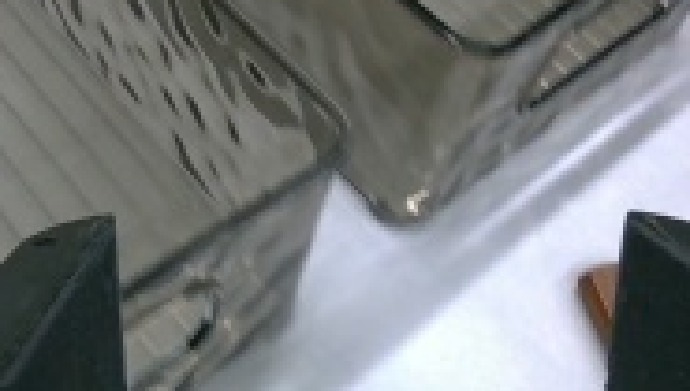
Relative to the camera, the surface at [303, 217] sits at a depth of six inches.
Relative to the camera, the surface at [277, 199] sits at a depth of six inches.
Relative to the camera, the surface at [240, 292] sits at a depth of seven inches.
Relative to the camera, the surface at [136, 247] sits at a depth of nine inches.
